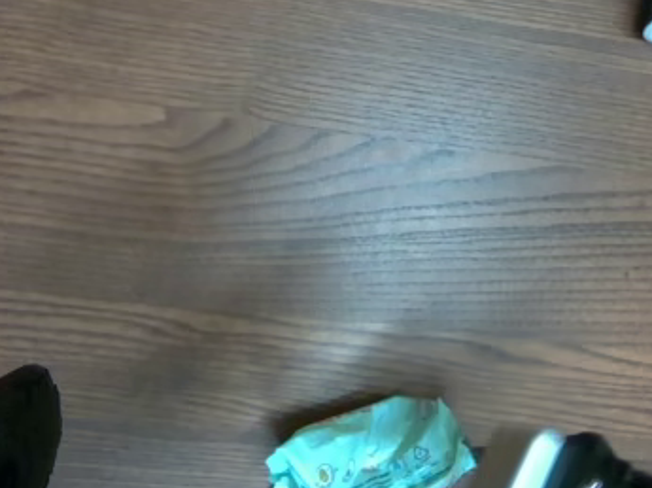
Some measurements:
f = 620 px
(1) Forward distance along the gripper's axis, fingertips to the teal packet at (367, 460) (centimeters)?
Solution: 17.5 centimeters
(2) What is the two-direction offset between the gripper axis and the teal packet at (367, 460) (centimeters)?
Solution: 0.3 centimeters left, 22.4 centimeters down
